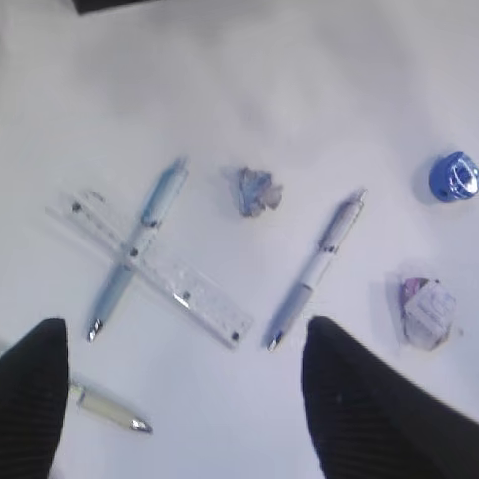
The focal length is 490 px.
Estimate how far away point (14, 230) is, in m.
0.324
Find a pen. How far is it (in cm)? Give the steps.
Location: (348, 214)
Edge pixels: (268, 348), (363, 189)
Size in pixels = √((363 - 268)² + (348 - 189)²) = 185 px
Actual size ≈ 14.9 cm
Depth = focal length × actual size / size in pixels = 490 × 14.9 / 185 = 39.5 cm
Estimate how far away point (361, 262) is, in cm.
39.2
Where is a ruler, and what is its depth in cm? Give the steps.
Location: (87, 212)
Edge pixels: (61, 194), (247, 333)
Size in pixels = √((247 - 61)² + (333 - 194)²) = 232 px
Actual size ≈ 16.6 cm
Depth = focal length × actual size / size in pixels = 490 × 16.6 / 232 = 35.1 cm
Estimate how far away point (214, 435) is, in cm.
34.8
